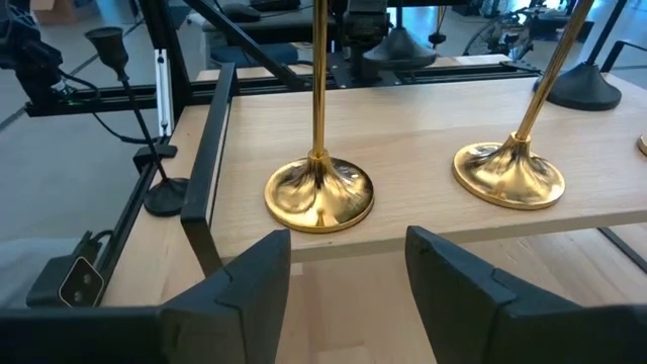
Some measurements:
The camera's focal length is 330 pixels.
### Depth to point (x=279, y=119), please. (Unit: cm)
Approximately 28.7 centimetres.

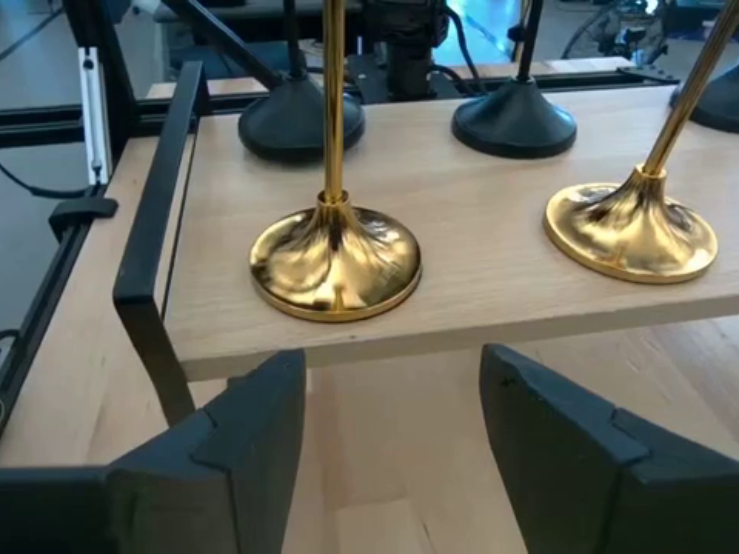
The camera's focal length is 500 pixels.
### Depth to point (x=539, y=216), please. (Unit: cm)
Approximately 23.1 centimetres.

